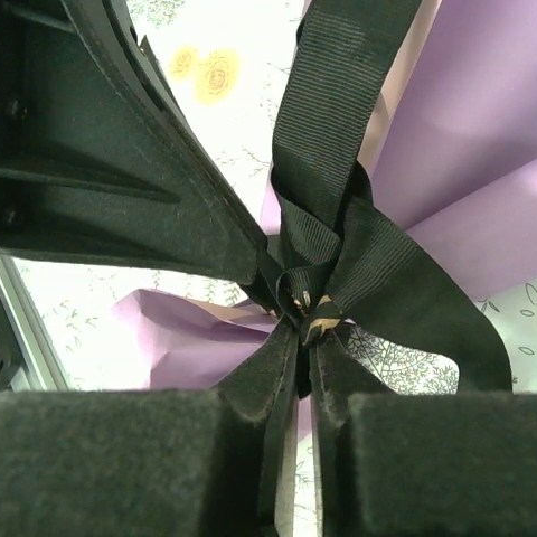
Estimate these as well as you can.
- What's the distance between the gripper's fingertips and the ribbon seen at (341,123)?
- about 2.7 inches
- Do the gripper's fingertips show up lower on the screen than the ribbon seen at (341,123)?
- yes
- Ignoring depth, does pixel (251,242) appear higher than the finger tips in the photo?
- yes
